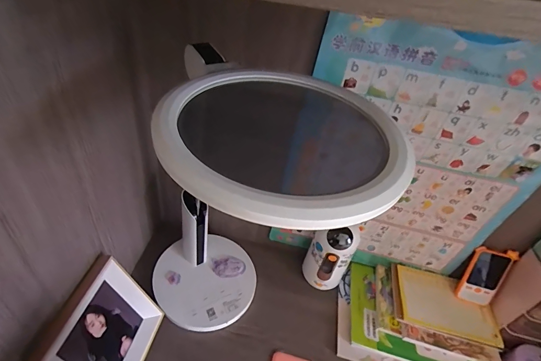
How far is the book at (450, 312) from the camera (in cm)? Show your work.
Endpoints: (396, 309), (502, 340)
True size ≈ 22.1 cm
Size in pixels = sqrt((502 - 396)^2 + (340 - 309)^2) = 110 px
Focal length ≈ 320 px
Depth = focal length * true size / size in pixels = 320 * 22.1 / 110 = 64.3 cm
